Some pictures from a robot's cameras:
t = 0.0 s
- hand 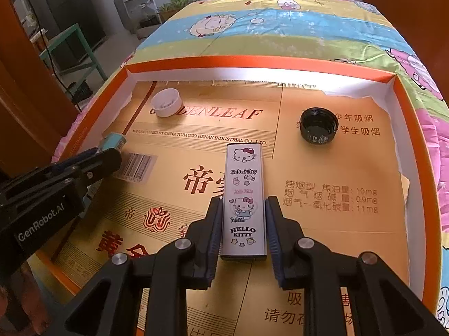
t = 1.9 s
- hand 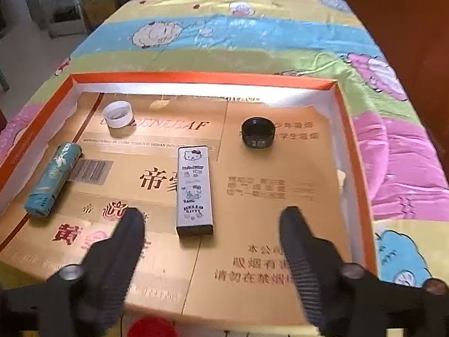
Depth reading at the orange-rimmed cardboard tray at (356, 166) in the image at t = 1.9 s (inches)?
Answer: It's about 8.2 inches away.
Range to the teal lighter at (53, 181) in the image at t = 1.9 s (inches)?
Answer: I'd estimate 9.0 inches.
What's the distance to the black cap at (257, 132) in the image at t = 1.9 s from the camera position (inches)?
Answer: About 10.3 inches.
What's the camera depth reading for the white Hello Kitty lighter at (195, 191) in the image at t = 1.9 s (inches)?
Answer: Roughly 8.4 inches from the viewpoint.
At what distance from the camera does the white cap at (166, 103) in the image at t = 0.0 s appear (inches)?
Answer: Roughly 7.5 inches from the viewpoint.
